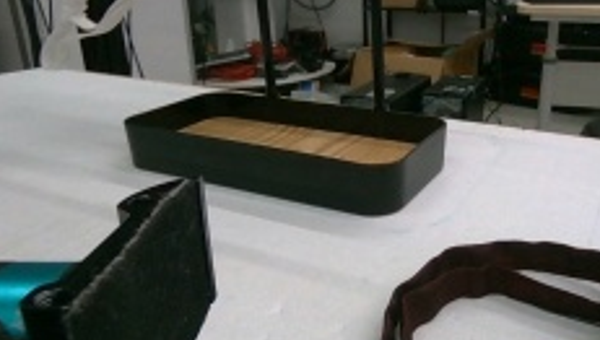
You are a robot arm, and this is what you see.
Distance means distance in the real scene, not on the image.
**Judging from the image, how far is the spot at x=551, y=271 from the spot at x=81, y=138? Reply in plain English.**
About 36.1 centimeters, straight-line.

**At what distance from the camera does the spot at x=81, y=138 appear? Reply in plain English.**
It's 45.8 centimeters away.

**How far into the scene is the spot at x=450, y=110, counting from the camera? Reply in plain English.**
The depth is 174.7 centimeters.

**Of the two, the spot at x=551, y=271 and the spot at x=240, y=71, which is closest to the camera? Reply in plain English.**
The closer one is the spot at x=551, y=271.

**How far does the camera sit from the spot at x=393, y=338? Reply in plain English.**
Somewhere near 19.0 centimeters.

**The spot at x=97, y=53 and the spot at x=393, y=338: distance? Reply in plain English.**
Around 145.8 centimeters.

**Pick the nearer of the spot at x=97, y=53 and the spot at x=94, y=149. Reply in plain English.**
The spot at x=94, y=149, I think.

